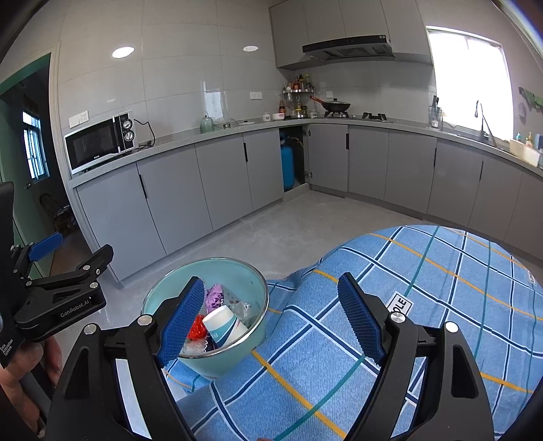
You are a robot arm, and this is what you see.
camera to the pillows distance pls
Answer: I can't spot any pillows.
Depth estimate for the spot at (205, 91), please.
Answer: 162.4 cm.
